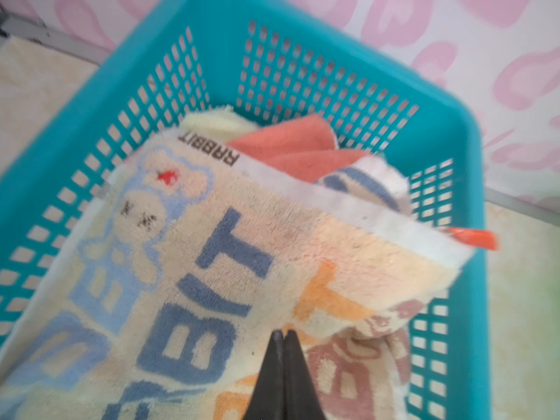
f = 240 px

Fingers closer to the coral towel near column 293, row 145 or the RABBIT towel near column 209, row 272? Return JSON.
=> {"value": "RABBIT towel"}
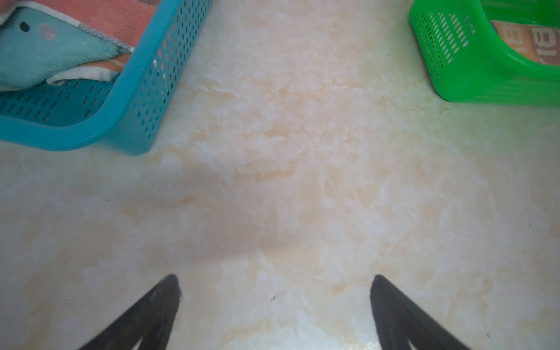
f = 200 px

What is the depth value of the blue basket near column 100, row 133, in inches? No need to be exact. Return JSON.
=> {"value_in": 4}
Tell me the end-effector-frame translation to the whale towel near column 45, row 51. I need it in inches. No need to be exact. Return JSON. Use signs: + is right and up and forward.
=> {"right_in": -9, "up_in": 4, "forward_in": 7}
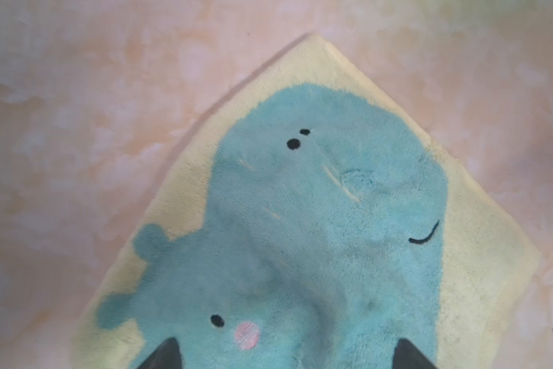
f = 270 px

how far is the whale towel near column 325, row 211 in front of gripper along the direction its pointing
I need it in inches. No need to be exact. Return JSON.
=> {"value_in": 3}
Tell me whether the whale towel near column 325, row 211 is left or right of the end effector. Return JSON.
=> {"value": "right"}
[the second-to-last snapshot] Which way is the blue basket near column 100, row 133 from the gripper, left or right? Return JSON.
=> {"value": "left"}
